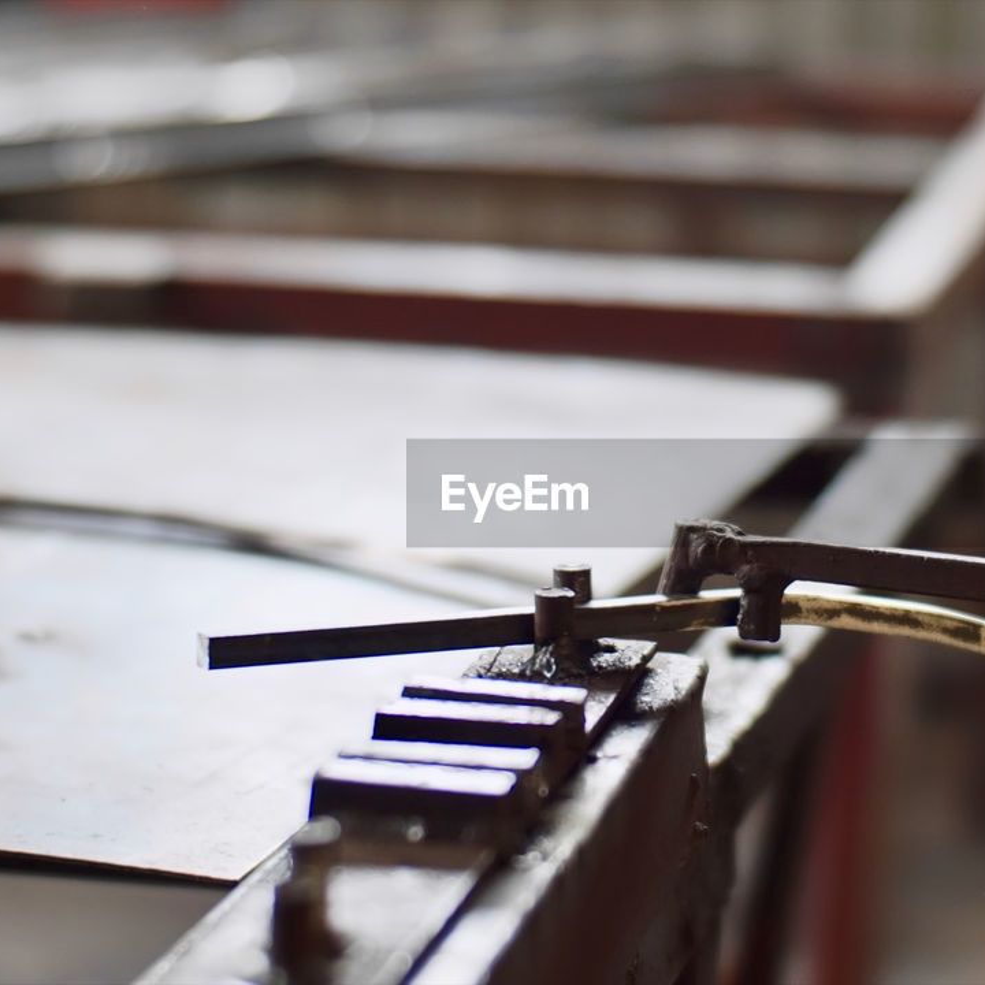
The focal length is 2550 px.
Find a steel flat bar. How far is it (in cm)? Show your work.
Position in the image: (468, 631)
Endpoints: (200, 658), (736, 605)
Apparent span = √((736 - 200)² + (658 - 605)²) = 539 px
Real span ≈ 18.9 cm
Distance from the camera = focal length × real span / apparent span = 2550 × 18.9 / 539 = 89.4 cm
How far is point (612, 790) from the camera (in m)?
0.834
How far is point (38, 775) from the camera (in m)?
0.926
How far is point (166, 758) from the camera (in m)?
0.942
